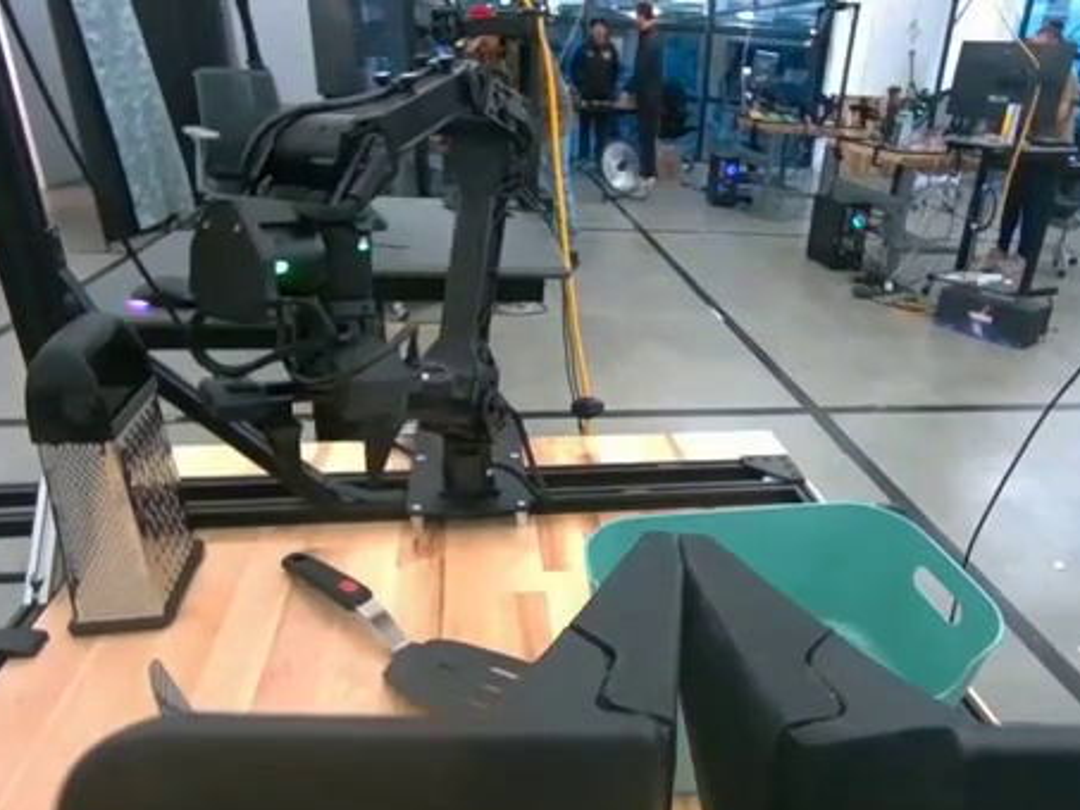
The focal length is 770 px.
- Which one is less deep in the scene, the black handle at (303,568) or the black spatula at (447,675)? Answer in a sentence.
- Pretty sure it's the black spatula.
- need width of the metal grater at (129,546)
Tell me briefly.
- Around 10.3 cm, I'd say.
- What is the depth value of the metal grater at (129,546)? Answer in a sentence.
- The camera is 60.9 cm from the metal grater at (129,546).
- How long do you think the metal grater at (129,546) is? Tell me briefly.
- Maybe 25.7 cm.
